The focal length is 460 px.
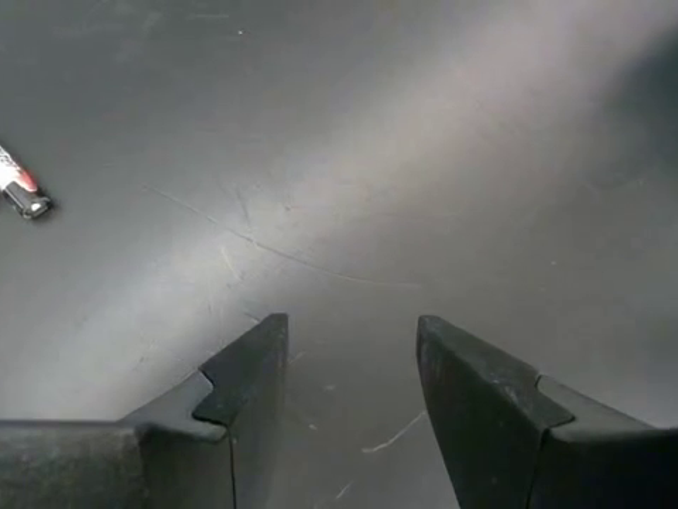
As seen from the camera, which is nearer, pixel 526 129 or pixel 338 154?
pixel 338 154

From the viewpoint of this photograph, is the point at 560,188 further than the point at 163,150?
Yes

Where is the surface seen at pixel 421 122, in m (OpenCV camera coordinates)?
(0.049, -0.078, 0.276)

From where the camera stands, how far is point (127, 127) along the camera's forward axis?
235 mm

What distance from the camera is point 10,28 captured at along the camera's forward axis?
0.231 meters

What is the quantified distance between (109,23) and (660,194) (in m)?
0.350

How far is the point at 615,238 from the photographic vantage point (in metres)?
0.290

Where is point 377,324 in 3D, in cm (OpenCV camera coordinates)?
(2.0, 3.7, 24.4)

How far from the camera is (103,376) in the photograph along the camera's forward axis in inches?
8.17

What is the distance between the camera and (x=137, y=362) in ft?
0.697

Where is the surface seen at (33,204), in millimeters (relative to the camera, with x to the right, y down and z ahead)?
(-144, -24, 205)

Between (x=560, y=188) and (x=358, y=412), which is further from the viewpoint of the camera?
(x=560, y=188)

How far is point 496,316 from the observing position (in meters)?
0.261

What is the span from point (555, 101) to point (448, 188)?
0.102 m

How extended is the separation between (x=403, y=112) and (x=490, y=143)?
57 millimetres

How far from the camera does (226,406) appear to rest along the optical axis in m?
0.062

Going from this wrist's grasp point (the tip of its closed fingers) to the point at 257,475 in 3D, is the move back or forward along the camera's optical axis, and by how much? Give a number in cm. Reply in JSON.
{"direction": "back", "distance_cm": 3.4}

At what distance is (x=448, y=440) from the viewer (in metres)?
0.089

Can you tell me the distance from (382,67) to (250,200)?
11.7 centimetres

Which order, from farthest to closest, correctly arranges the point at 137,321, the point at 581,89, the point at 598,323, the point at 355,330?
1. the point at 581,89
2. the point at 598,323
3. the point at 355,330
4. the point at 137,321

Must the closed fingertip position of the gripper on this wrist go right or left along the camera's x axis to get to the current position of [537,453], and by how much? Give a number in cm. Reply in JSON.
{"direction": "right", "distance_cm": 2.2}

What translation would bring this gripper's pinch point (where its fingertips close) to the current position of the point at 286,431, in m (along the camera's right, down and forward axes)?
(-0.030, 0.066, 0.112)

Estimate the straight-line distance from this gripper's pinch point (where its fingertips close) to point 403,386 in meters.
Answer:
0.143

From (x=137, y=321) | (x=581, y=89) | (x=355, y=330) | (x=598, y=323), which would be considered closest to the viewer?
(x=137, y=321)

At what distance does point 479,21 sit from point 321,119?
0.432 feet

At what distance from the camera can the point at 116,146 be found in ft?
0.758

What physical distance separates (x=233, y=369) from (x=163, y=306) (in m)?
0.162
